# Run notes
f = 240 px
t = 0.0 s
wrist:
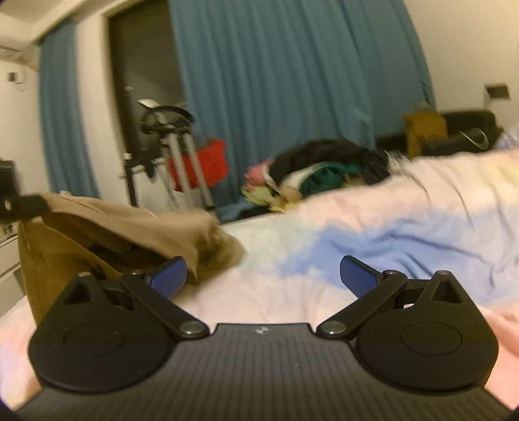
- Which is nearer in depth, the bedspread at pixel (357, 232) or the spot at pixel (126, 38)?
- The bedspread at pixel (357, 232).
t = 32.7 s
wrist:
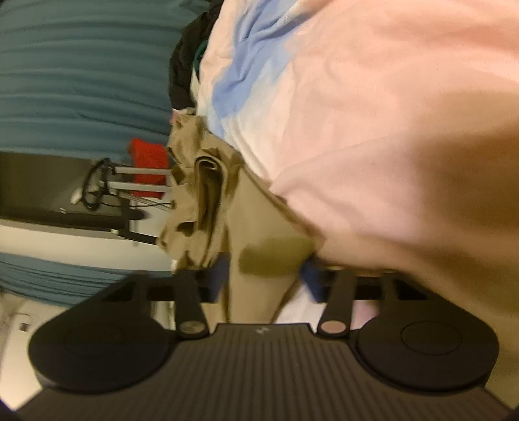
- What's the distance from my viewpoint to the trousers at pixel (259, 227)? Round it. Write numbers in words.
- Sixteen centimetres.
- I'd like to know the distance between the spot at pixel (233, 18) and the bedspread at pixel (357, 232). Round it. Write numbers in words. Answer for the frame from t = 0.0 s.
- One hundred fifty-seven centimetres.
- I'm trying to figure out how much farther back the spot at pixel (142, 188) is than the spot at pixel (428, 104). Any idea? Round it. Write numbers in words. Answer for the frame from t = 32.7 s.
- Eighty-nine centimetres.
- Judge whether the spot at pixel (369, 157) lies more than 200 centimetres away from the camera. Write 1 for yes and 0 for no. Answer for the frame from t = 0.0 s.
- 0
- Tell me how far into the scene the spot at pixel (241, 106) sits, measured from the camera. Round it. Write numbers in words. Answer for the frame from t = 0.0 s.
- One hundred forty centimetres.
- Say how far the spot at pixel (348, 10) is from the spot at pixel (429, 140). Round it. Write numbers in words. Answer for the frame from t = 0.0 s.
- One hundred seven centimetres.
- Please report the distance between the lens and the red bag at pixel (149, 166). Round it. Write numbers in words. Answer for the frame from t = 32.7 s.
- One hundred eleven centimetres.
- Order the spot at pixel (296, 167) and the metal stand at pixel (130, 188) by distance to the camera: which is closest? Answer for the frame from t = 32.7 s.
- The spot at pixel (296, 167).
